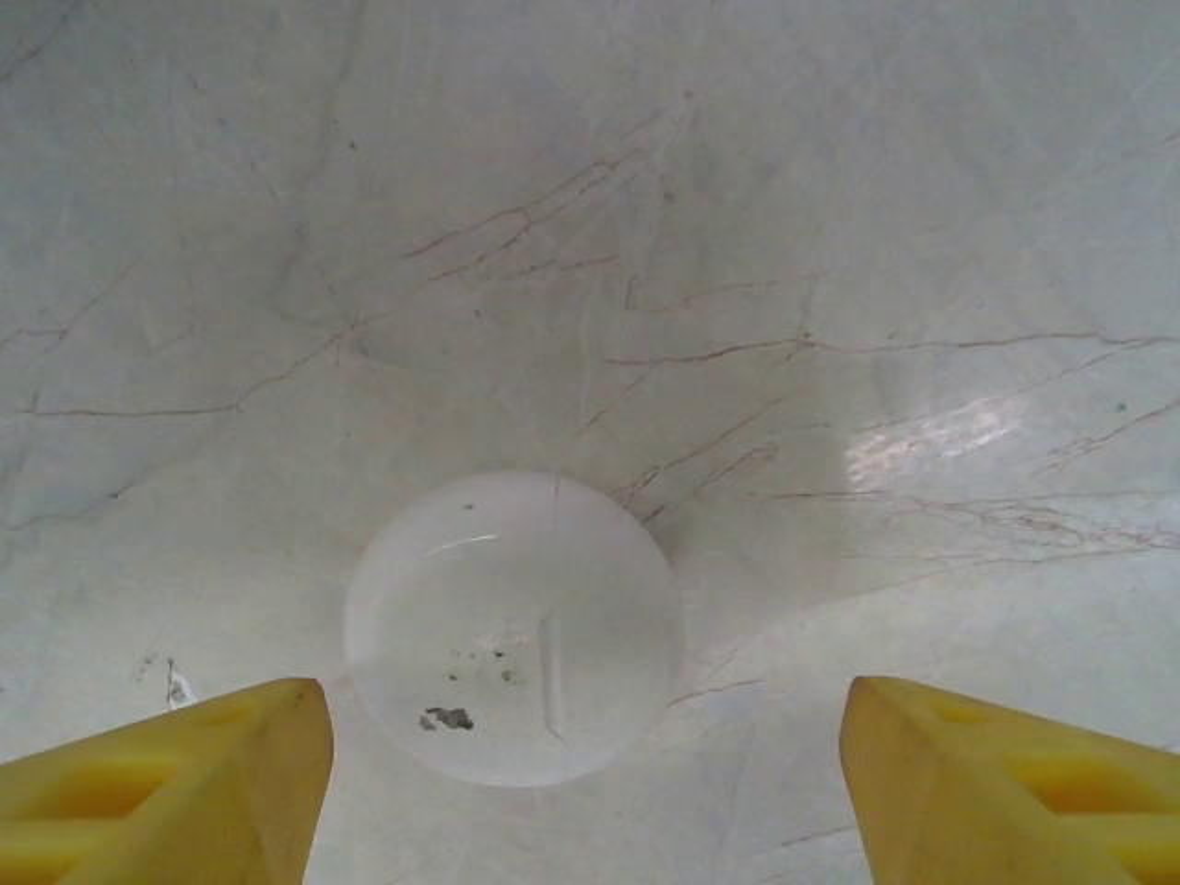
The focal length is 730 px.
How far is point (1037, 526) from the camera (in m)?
0.112
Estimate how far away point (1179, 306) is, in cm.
10.1
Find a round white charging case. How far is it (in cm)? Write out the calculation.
Pixel: (511, 627)
Edge pixels: (344, 607), (681, 650)
Size in the image = √((681 − 344)² + (650 − 607)²) = 340 px
Real size ≈ 4.9 cm
Depth = focal length × real size / size in the image = 730 × 4.9 / 340 = 10.5 cm
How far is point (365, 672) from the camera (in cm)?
10.1
